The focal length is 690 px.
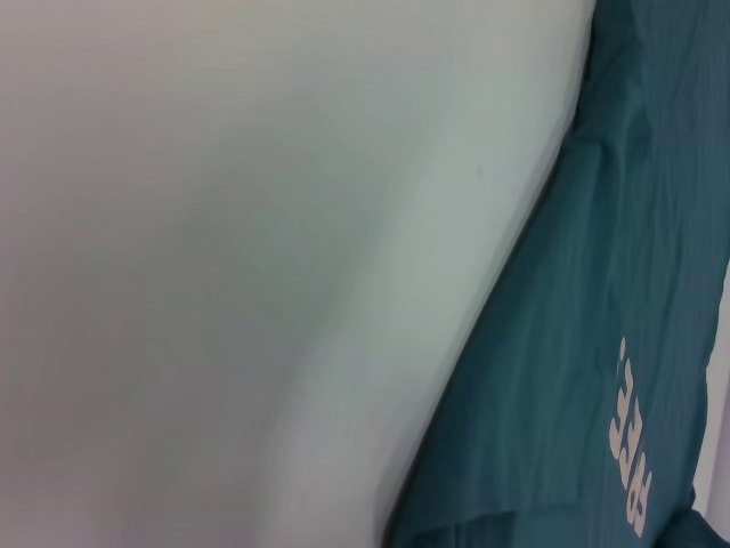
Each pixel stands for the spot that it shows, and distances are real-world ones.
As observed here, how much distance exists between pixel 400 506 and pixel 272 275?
84mm

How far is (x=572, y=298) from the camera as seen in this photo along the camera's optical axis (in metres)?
0.273

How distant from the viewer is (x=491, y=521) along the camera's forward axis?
21.8 centimetres

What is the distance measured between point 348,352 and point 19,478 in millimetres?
76

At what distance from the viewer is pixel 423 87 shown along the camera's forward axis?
0.567ft

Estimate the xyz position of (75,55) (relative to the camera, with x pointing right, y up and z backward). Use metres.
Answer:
(-0.036, 0.029, -0.091)

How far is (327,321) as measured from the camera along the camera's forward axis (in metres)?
0.145

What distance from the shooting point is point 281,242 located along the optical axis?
0.425 ft

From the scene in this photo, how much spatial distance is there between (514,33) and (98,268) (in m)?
0.171

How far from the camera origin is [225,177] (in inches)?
4.56

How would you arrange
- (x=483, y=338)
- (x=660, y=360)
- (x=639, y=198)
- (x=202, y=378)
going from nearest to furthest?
(x=202, y=378) → (x=483, y=338) → (x=639, y=198) → (x=660, y=360)

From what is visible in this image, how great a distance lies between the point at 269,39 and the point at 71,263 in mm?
55

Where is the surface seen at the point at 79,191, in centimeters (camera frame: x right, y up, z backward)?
(-3.7, 1.2, -9.3)

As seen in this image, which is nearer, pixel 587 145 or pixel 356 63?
pixel 356 63

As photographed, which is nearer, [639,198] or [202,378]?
[202,378]

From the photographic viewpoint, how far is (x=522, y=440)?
0.233m

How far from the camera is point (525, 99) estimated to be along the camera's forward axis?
0.236 m

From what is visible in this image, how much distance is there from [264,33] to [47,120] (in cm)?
4.6

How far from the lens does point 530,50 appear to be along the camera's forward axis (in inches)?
9.32

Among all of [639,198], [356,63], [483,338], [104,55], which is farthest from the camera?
[639,198]

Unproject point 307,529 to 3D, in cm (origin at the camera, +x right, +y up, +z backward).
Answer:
(-1.0, -5.2, -14.6)

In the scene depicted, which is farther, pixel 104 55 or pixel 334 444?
pixel 334 444

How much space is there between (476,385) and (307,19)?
11.5cm
